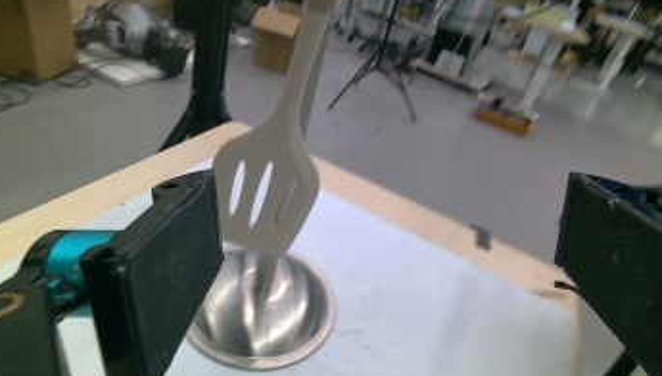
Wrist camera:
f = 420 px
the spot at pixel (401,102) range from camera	2.94 m.
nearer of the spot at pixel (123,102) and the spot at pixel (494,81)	The spot at pixel (123,102).
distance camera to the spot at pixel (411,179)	2.05 m.
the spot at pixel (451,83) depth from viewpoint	3.68 m.
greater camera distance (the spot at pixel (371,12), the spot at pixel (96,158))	The spot at pixel (371,12).
